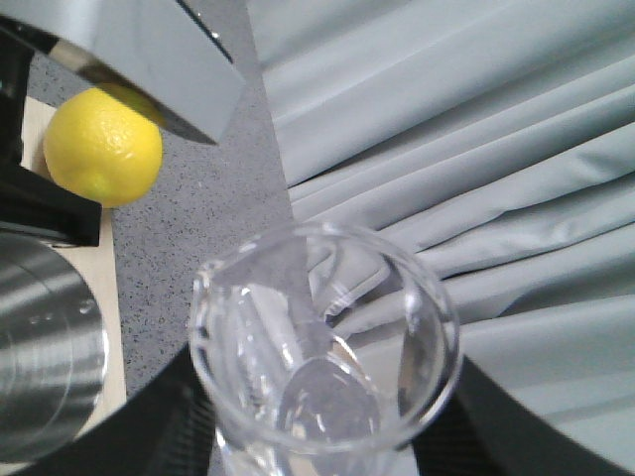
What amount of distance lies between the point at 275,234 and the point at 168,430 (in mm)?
46

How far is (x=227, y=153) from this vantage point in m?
0.547

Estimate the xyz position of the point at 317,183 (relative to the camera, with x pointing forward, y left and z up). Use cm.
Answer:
(65.2, 0.4, 5.8)

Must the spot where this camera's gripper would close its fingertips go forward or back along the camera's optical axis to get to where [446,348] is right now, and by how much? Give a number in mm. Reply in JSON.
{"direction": "back", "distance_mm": 21}

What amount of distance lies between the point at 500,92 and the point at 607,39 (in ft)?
0.401

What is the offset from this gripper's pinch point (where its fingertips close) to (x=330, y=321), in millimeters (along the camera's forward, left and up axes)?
(2, -2, 8)

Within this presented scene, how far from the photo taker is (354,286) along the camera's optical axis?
113mm

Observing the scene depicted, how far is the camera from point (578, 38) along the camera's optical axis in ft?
1.793

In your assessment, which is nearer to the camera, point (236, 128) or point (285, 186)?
point (236, 128)

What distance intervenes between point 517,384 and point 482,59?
36.8cm

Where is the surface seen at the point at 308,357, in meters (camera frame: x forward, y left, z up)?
(0.124, 0.003, -0.033)

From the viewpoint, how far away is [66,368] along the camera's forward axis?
110 millimetres

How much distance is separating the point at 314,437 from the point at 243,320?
0.113 feet

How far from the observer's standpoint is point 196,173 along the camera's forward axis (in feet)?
1.570

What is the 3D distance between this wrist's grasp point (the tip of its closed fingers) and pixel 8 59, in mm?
116

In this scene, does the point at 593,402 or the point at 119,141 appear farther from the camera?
the point at 593,402

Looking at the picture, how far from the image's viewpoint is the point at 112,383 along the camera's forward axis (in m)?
0.290

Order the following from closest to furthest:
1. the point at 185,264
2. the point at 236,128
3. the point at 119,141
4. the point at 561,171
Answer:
the point at 119,141
the point at 185,264
the point at 561,171
the point at 236,128

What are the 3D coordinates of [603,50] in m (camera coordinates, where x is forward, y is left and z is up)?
(0.552, -0.318, 0.200)

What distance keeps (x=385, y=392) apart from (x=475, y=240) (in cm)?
43.9

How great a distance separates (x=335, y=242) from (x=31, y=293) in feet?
0.228

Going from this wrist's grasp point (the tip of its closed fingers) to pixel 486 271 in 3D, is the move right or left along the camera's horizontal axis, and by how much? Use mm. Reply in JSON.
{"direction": "right", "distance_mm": 176}

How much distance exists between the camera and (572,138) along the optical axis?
0.511m

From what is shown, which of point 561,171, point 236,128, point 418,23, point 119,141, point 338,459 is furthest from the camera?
point 418,23

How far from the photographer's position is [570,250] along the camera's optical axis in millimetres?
487

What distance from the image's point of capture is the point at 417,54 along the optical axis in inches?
23.83

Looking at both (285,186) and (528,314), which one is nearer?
(528,314)
